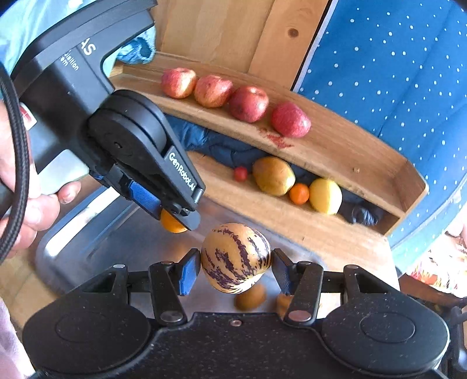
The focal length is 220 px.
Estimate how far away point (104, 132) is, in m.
0.085
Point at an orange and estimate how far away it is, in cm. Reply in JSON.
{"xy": [299, 194], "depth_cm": 33.5}
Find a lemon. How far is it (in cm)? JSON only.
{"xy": [325, 191], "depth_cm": 32.9}
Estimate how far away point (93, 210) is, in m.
0.221
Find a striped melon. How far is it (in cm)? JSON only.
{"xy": [235, 253], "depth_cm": 12.5}
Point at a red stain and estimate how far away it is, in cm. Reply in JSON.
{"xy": [278, 140], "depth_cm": 34.8}
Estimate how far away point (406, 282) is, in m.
0.918
